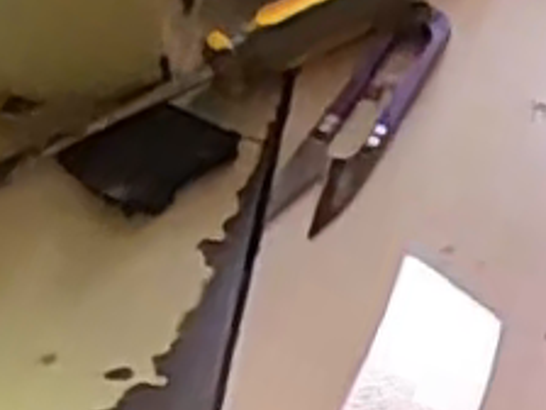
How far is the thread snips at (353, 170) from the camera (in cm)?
43.8
